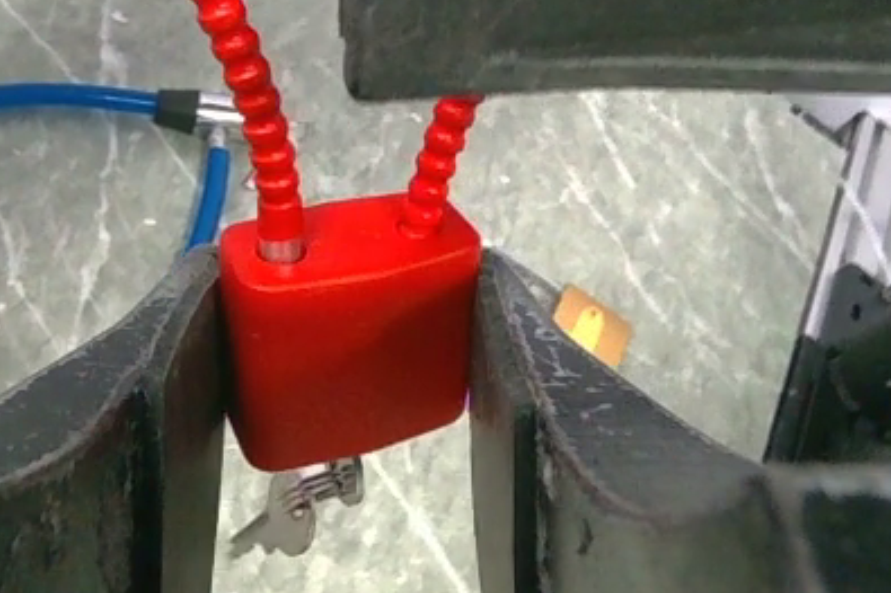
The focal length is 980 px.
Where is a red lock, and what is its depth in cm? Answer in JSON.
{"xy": [350, 319], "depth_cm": 12.3}
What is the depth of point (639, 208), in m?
0.64
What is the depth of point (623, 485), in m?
0.07
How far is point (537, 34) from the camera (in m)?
0.09
